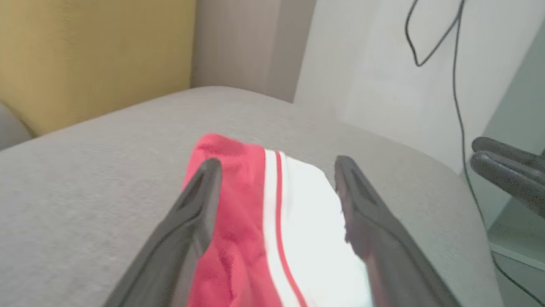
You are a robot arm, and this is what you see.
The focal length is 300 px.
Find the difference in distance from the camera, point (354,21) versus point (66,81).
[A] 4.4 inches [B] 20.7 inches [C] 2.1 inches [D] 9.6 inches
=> [D] 9.6 inches
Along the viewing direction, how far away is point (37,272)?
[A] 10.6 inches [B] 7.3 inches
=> [B] 7.3 inches
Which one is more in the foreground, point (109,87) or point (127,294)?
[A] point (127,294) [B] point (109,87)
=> [A] point (127,294)
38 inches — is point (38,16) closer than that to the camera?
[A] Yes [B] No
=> [A] Yes
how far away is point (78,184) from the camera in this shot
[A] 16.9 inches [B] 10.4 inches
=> [B] 10.4 inches
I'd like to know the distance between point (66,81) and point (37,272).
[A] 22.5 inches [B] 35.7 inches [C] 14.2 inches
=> [C] 14.2 inches
